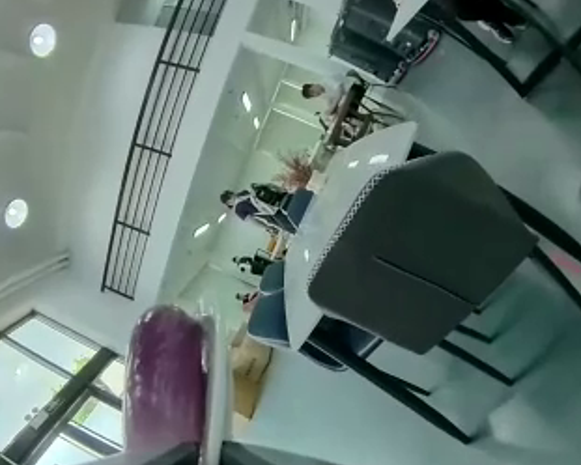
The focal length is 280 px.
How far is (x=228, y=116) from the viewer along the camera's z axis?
17.820ft

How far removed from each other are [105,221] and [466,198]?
5971 millimetres

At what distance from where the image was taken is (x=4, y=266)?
3.772 m

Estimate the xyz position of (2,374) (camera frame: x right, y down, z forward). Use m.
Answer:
(-4.313, 1.927, 2.465)

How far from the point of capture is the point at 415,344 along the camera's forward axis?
67.5 cm

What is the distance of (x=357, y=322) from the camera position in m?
0.617

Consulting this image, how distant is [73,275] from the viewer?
16.749 feet

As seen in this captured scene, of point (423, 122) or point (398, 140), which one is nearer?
point (398, 140)

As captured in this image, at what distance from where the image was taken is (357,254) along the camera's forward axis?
0.535 meters

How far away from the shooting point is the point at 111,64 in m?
4.396

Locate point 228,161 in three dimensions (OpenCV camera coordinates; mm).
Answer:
(-1341, -1648, 6481)

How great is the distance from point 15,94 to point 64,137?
4.129 ft

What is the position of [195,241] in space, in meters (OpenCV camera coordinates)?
(-2.193, 0.161, 6.393)

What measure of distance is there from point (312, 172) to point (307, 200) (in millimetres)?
478

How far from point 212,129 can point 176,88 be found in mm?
982

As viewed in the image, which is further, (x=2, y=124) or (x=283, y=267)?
(x=2, y=124)

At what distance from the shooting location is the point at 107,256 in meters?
5.122

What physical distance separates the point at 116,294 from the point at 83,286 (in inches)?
30.71

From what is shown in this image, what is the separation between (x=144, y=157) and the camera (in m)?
4.852

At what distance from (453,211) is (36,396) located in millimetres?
4977

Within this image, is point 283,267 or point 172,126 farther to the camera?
point 172,126

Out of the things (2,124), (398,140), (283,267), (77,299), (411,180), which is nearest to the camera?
(411,180)

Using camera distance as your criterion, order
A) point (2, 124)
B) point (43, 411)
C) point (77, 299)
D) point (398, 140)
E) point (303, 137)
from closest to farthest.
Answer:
point (398, 140), point (43, 411), point (2, 124), point (77, 299), point (303, 137)
